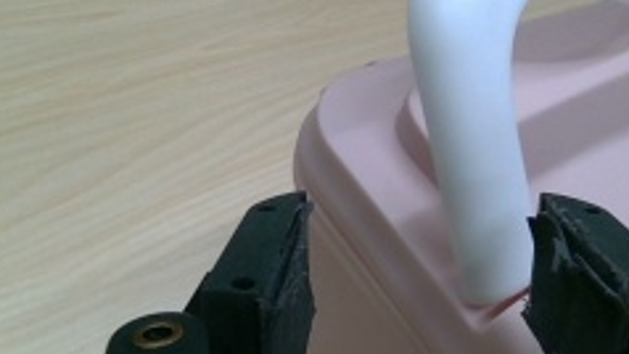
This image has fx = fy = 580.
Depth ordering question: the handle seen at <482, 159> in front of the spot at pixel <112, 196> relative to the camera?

Yep.

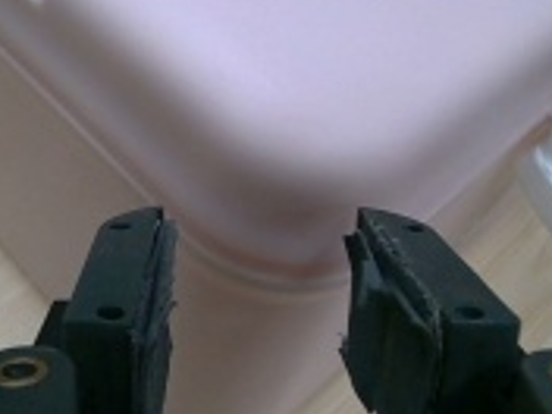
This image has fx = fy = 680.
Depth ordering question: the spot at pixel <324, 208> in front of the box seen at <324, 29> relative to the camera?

Yep.

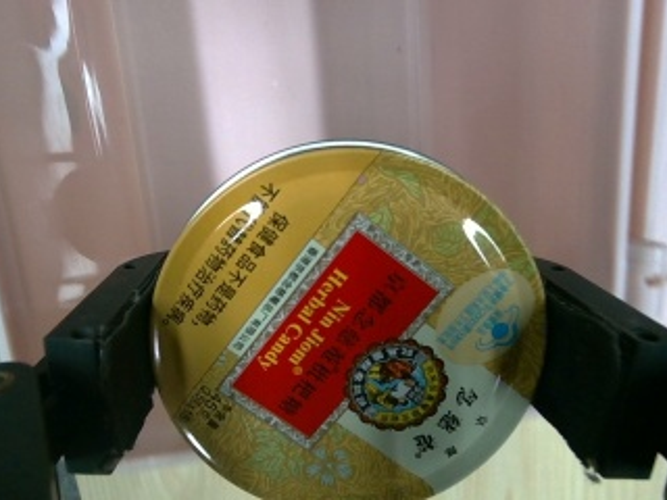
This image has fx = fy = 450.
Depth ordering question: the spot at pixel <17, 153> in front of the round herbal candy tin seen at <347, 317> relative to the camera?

Nope.

